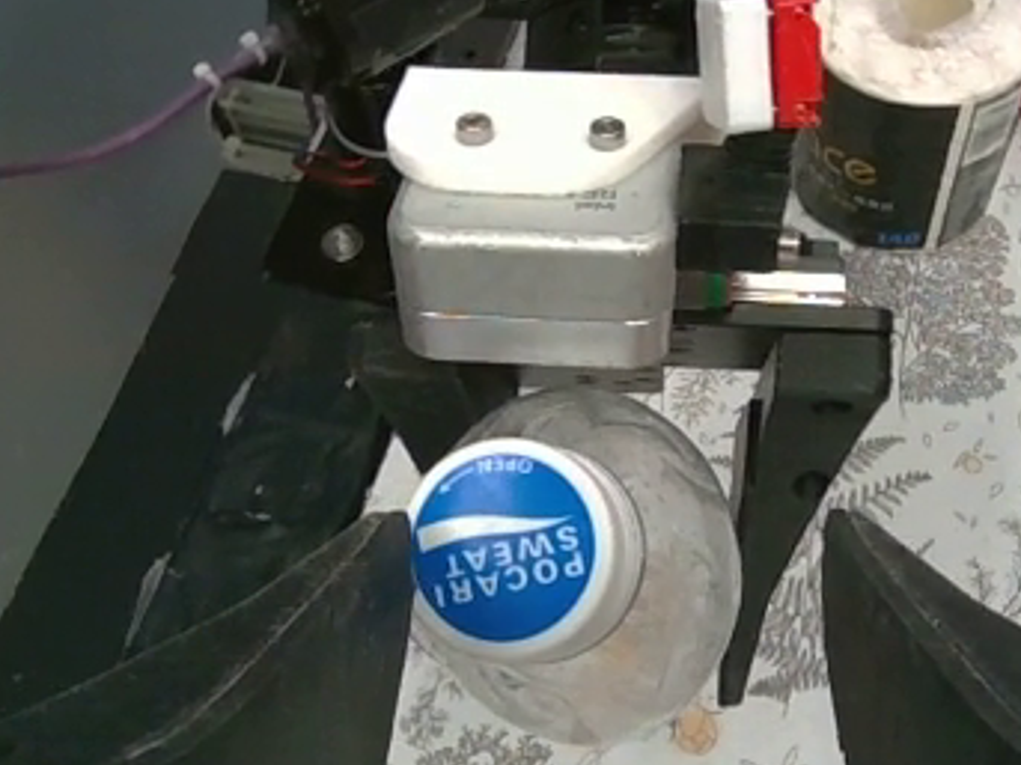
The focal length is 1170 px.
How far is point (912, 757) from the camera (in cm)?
10.2
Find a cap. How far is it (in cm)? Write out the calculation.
Location: (528, 540)
Opposite edges: (525, 441), (532, 661)
Apparent size = sqrt((532 - 525)**2 + (661 - 441)**2) = 220 px
Actual size ~ 2.8 cm
Distance from the camera = focal length * actual size / apparent size = 1170 * 2.8 / 220 = 14.9 cm
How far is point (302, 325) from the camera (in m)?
0.532
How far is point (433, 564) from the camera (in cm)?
15.0
